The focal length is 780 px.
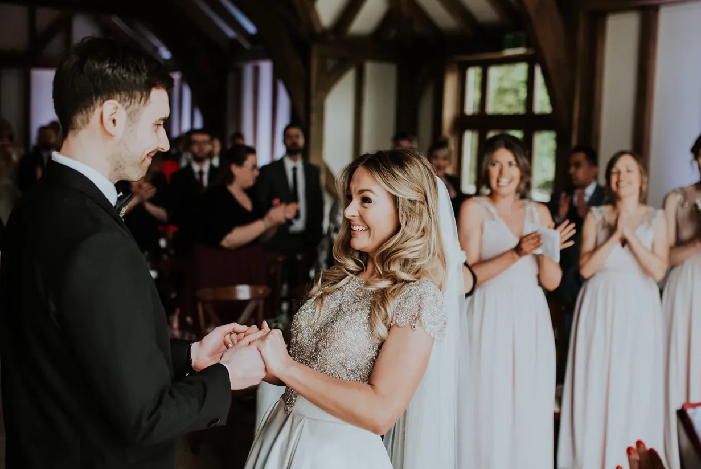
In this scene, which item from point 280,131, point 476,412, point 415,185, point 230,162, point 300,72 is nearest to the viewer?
point 415,185

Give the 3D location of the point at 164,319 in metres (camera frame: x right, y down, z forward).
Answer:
(-0.39, 0.18, 1.63)

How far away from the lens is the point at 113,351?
1429 mm

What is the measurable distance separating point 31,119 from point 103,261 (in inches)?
588

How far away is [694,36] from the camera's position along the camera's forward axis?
6.43 m

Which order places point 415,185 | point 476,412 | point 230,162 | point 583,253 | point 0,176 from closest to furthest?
1. point 415,185
2. point 476,412
3. point 583,253
4. point 230,162
5. point 0,176

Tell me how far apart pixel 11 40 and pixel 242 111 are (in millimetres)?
4923

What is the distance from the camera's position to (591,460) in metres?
3.86

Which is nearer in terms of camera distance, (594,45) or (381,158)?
(381,158)

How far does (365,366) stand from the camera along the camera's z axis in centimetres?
196

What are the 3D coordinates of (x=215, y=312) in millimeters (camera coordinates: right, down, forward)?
(-793, 458, 4587)

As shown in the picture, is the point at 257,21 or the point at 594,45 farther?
the point at 257,21

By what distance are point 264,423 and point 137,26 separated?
14537 mm

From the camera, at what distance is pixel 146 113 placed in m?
1.58

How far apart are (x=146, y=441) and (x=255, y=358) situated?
13.5 inches

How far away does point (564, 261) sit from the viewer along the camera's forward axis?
17.0 feet

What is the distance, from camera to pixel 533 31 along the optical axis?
22.9 ft

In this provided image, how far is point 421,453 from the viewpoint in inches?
89.3

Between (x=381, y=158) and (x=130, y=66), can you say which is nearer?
(x=130, y=66)

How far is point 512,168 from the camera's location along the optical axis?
3633mm

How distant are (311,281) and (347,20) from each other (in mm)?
7601

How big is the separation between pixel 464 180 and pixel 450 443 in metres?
7.58

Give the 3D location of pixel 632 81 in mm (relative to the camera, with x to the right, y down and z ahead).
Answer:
(2521, -1365, 6909)
